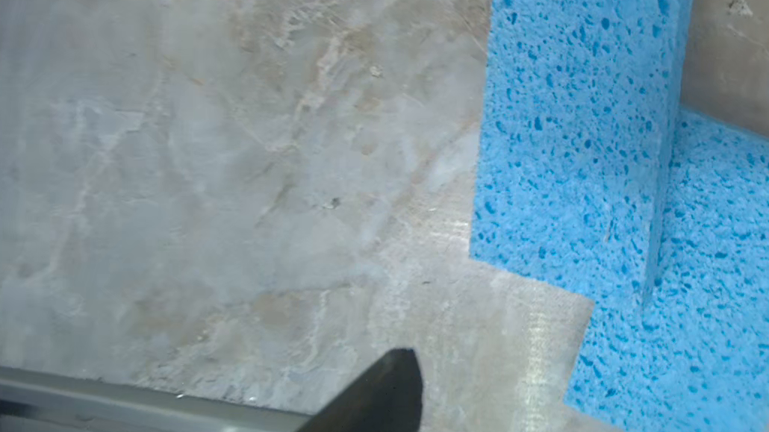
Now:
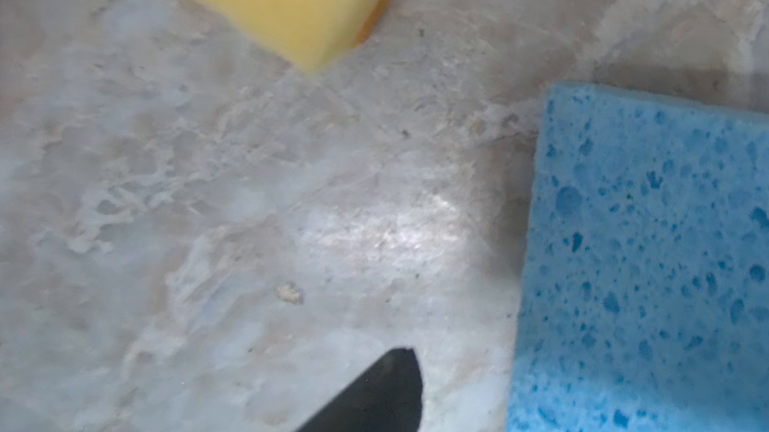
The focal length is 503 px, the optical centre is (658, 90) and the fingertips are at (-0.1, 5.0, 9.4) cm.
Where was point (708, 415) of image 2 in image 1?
[583, 115]
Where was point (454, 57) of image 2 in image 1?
out of view
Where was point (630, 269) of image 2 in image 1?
[540, 31]
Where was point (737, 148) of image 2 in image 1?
out of view
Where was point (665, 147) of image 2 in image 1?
out of view
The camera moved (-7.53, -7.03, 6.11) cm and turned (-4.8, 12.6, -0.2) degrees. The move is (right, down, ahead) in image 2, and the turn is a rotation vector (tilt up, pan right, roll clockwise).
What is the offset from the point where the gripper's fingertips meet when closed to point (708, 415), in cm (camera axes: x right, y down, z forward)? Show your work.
In image 1: (583, 115)
Lens distortion: small
Corrected for the turn = (583, 115) rotated by (4.8, -12.6, 0.2) degrees = (464, 72)
Parallax in y = 72 - 415 = -343 px
Pixels from centre = 72 - 90 = -18 px
Depth = (focal length * move down - pixels from centre * move ahead) / parallax = (503 * (-7.03) - (-18) * 6.11) / (-343) = (-3536.09 - (-109.98)) / (-343) = -3426.11 / (-343) = 10.0 cm
Right of the camera ~ 1.0 cm
Down from the camera ~ 6.1 cm
From the fingertips = (right, down, depth) - fingertips = (1.0, 6.1, 10.0) - (-0.1, 5.0, 9.4) = (1.1, 1.1, 0.6) cm
Between the fingers? maybe
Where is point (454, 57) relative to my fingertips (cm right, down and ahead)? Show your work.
In image 1: out of view, so can't triangulate
Depth ~ 11.2 cm
Right of the camera = (x - centre x) * depth / focal length = (454 - 658) * 11.2 / 503 = -4.5 cm
Down from the camera = (y - centre y) * depth / focal length = (57 - 90) * 11.2 / 503 = -0.7 cm
From the fingertips = (right, down, depth) - fingertips = (-4.5, -0.7, 11.2) - (-0.1, 5.0, 9.4) = (-4.4, -5.7, 1.8) cm
Between the fingers? no
